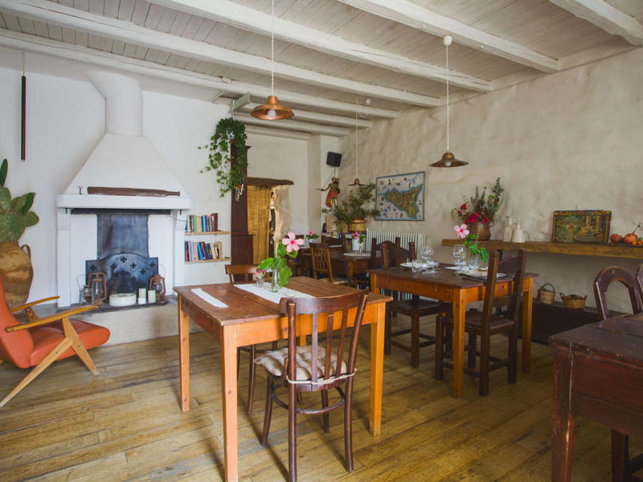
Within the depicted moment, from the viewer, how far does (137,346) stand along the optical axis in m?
3.80

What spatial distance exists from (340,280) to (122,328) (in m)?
2.69

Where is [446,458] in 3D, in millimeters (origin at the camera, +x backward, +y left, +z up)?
(-2030, -648, -1129)

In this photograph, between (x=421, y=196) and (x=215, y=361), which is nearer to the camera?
(x=215, y=361)

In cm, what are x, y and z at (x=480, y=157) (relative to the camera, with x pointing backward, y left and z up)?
(-509, -206, 109)

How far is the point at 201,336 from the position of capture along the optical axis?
13.5 ft

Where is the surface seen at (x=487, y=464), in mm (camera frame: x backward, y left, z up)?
(-1981, -838, -1132)

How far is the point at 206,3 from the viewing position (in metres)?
2.83

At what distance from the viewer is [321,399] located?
2401mm

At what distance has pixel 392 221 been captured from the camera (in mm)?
6410

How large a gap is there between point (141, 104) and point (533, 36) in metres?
4.33

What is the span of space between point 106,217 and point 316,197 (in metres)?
4.16

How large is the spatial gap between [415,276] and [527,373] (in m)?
1.23

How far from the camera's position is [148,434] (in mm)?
2235

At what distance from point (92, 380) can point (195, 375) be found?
0.78 meters

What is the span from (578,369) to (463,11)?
3.02 m

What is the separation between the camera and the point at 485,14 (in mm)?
3247

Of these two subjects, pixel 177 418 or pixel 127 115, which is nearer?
pixel 177 418

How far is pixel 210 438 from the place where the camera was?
2207 millimetres

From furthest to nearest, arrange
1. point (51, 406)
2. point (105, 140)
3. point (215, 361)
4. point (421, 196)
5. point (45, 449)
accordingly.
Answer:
point (421, 196), point (105, 140), point (215, 361), point (51, 406), point (45, 449)

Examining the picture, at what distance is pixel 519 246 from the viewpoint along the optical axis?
4.19 meters

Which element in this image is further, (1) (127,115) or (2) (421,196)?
(2) (421,196)

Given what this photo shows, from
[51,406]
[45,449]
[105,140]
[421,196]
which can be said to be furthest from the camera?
[421,196]
